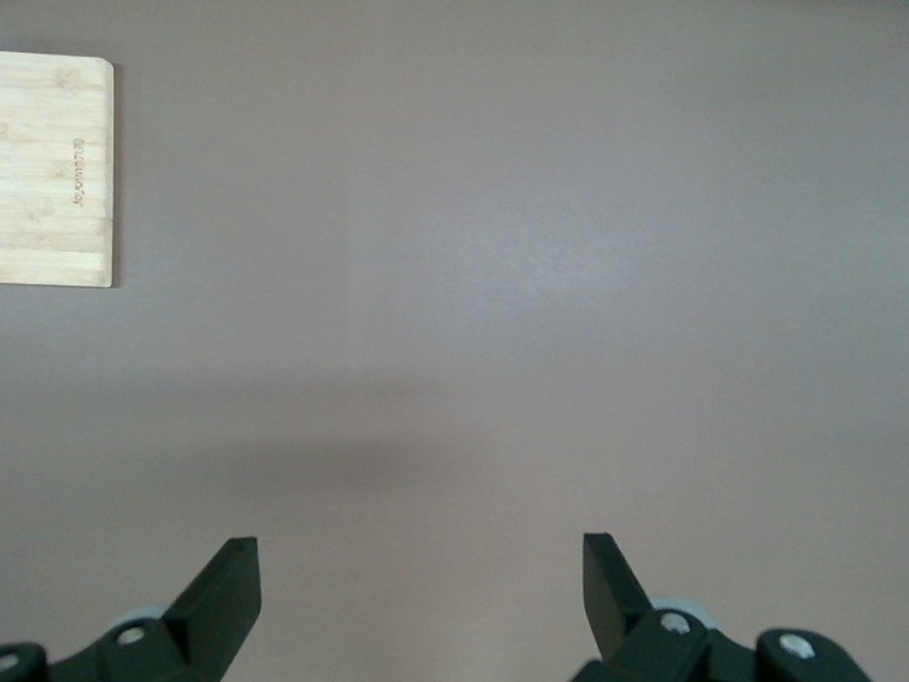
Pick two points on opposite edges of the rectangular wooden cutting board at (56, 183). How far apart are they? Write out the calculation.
Actual span ≈ 23.9 cm
Edge pixels: (56, 56), (56, 284)
Span in the image = 284 - 56 = 228 px
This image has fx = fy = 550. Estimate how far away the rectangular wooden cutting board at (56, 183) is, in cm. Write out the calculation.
Depth = focal length × actual span / span in the image = 550 × 23.9 / 228 = 57.7 cm
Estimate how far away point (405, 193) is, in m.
0.602
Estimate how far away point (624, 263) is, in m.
0.611
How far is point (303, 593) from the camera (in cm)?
62.5
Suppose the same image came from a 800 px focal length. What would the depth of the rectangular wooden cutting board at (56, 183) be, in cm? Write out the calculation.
Depth = focal length × actual span / span in the image = 800 × 23.9 / 228 = 83.9 cm
